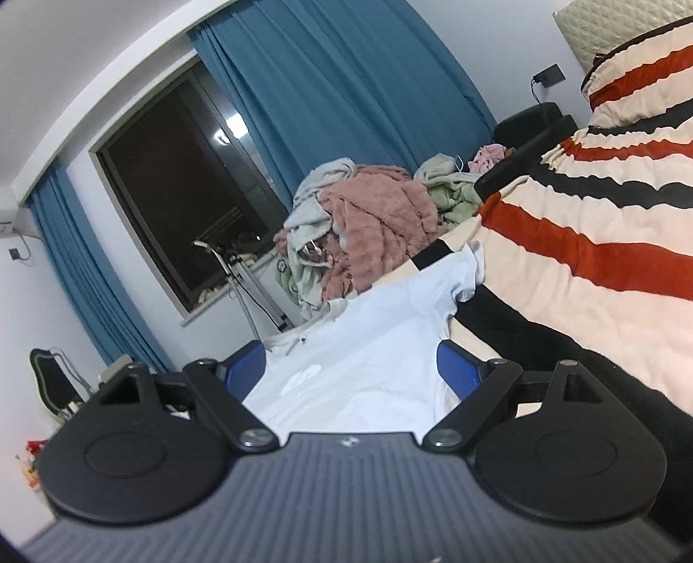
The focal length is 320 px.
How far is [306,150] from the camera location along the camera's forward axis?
175.2cm

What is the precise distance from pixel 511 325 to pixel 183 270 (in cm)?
205.4

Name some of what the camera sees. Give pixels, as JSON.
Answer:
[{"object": "dark window", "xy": [173, 173]}]

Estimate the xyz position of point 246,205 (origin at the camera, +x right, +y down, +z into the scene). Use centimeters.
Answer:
(-67.6, -41.0, 196.0)

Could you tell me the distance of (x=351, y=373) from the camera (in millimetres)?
512

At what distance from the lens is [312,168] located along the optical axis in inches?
69.67

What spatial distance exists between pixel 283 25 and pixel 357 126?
2.914 feet

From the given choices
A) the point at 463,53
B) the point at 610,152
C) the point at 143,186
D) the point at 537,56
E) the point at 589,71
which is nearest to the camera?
the point at 610,152

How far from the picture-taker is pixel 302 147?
1746mm

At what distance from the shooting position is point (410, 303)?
0.627 m

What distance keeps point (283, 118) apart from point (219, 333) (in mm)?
1381

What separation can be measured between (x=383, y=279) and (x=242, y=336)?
1.411 metres

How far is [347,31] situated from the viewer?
5.420 feet

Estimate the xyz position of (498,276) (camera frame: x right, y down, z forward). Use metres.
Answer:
(0.256, 0.013, 0.522)

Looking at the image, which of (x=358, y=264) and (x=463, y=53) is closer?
(x=358, y=264)

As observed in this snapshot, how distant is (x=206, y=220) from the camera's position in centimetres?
193.6

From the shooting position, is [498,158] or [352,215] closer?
[352,215]

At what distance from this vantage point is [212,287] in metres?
1.960
